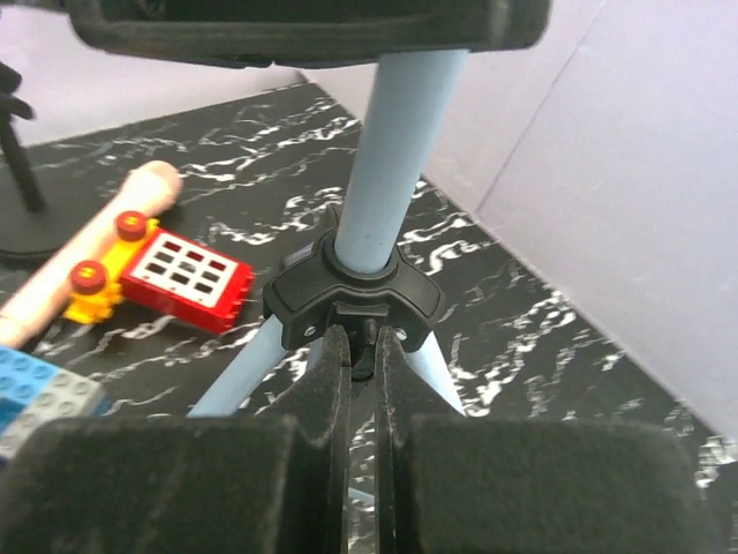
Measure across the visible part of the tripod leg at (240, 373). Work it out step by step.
Actual size ≈ 1.2 cm
Edge pixels: (230, 365), (256, 387)
Apparent size = √((256 - 230)² + (387 - 365)²) = 34 px
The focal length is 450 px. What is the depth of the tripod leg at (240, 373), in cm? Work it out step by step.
Distance = focal length · actual size / apparent size = 450 · 1.2 / 34 = 15.9 cm
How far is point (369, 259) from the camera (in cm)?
14.1
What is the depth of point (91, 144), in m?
0.531
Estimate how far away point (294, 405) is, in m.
0.084
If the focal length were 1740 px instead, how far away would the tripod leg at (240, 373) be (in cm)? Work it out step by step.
Distance = focal length · actual size / apparent size = 1740 · 1.2 / 34 = 61.4 cm
